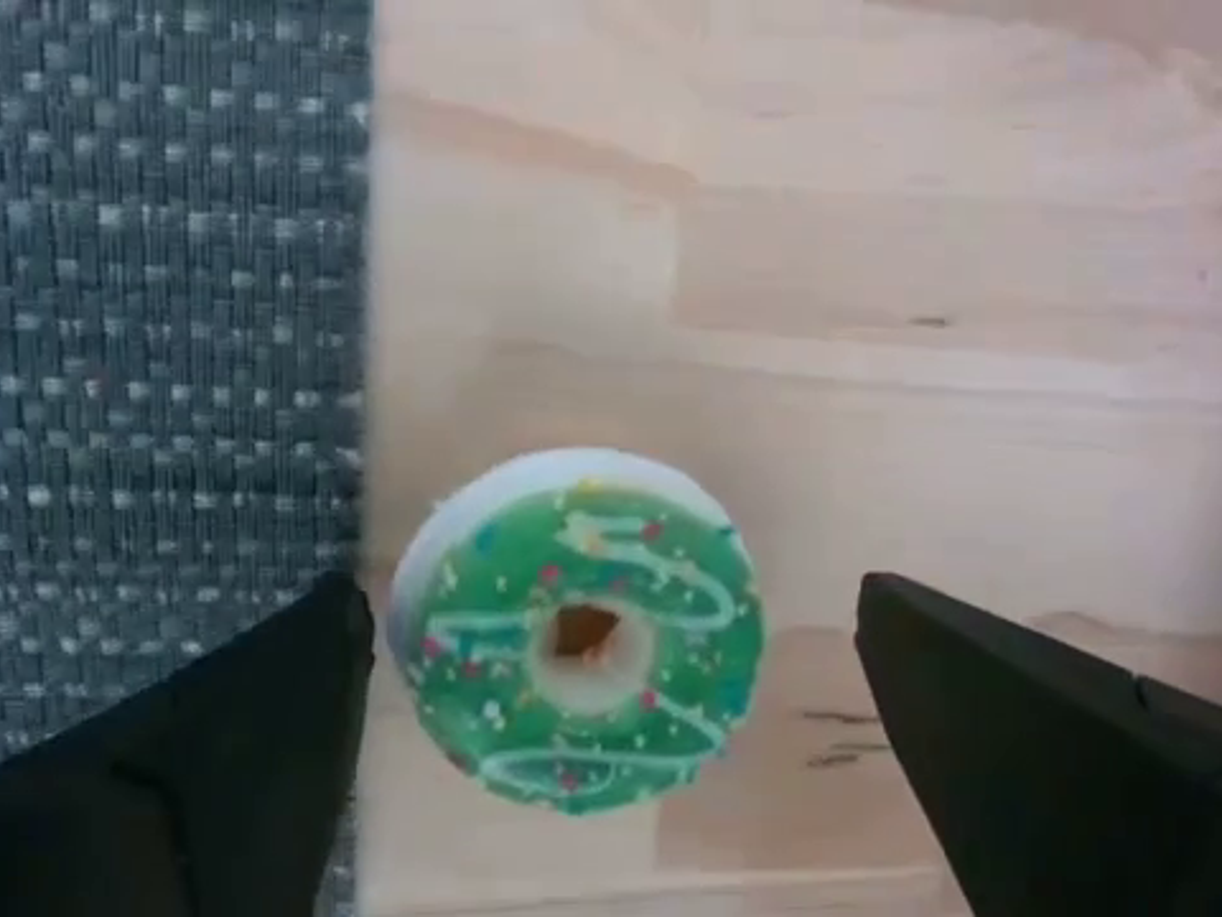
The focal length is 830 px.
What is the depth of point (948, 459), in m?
0.123
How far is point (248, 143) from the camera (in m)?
0.102
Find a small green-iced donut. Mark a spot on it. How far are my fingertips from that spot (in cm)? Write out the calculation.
Where the fingertips would meet: pixel (625, 606), depth ~ 10.9 cm
Small green-iced donut: pixel (630, 653), depth ~ 11.2 cm
Ahead = object depth - fingertip depth = 11.2 - 10.9 = 0.3 cm
Right of the fingertips ~ 0.1 cm
Down from the fingertips ~ 0.7 cm
Total distance = sqrt(ahead**2 + right**2 + down**2) = sqrt(0.3**2 + 0.1**2 + 0.7**2) = 0.8 cm
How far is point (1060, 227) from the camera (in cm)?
11.7
